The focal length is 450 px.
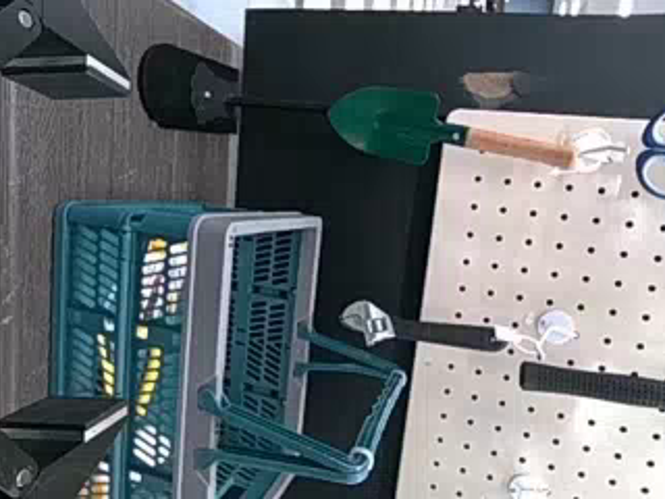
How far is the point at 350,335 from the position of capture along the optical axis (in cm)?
52.6

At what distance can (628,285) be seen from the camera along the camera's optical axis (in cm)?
42.8

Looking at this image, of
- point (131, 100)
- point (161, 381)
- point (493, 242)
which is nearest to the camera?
point (161, 381)

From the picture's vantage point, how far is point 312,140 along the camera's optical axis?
520 mm

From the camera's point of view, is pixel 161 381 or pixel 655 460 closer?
pixel 161 381

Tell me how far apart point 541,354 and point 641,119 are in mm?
246

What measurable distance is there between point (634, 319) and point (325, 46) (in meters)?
0.438

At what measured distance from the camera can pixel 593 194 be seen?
16.95 inches

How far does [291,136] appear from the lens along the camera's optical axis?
526mm

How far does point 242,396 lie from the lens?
20.46 inches

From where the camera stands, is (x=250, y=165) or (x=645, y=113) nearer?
(x=645, y=113)

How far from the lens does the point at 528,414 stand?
1.539 feet

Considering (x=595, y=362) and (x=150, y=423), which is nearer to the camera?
(x=150, y=423)

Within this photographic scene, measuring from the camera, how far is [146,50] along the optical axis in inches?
15.54

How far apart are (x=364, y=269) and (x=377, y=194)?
8.6 cm

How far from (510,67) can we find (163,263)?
1.299ft

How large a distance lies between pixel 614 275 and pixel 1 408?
0.526 m

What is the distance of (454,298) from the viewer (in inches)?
19.00

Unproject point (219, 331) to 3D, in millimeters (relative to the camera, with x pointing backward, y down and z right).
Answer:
(-300, 55, -75)

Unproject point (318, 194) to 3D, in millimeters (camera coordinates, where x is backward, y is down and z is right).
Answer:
(-524, -64, -16)

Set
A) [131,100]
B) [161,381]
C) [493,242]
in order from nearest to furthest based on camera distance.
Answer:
[161,381] → [131,100] → [493,242]

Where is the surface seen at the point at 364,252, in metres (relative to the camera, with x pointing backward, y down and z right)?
(-0.513, 0.004, 0.037)

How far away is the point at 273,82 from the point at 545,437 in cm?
50.1
